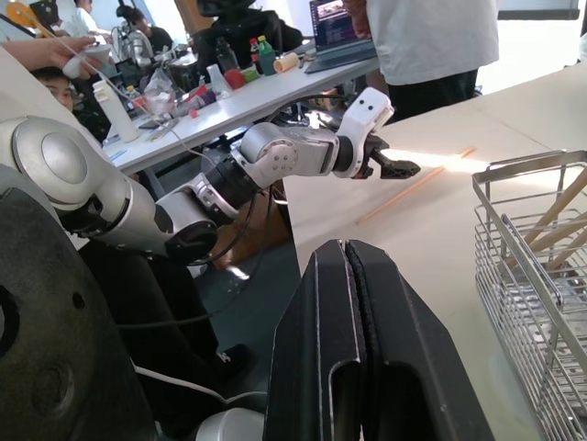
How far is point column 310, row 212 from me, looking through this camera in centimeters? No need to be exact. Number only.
58

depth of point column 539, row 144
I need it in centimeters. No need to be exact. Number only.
54

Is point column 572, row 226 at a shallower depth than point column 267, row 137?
yes

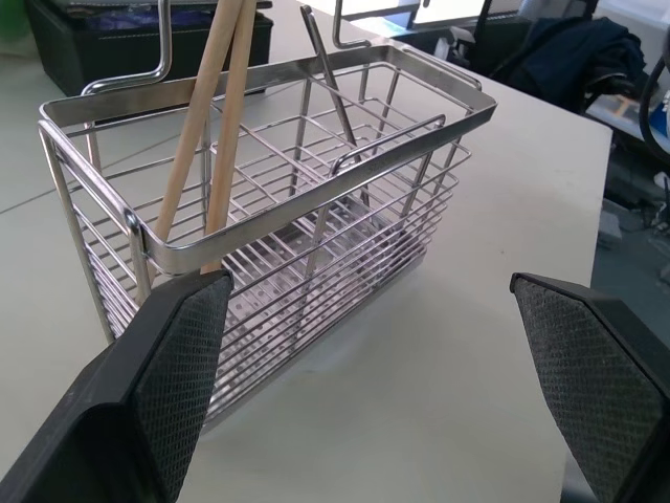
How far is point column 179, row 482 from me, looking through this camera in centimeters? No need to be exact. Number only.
7

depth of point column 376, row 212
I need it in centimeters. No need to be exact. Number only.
22

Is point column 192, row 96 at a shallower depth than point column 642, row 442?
no

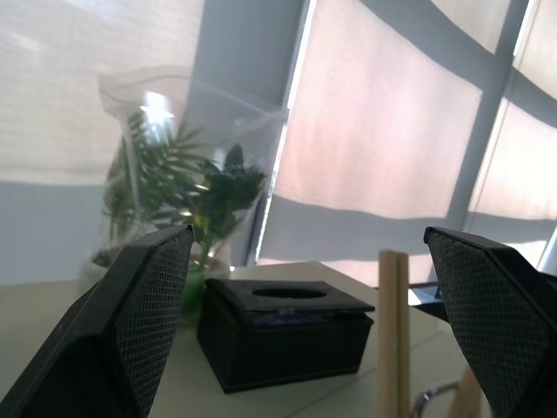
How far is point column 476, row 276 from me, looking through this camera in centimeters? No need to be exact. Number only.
8

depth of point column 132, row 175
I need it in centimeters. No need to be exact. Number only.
39

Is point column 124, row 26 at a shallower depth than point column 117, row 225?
no

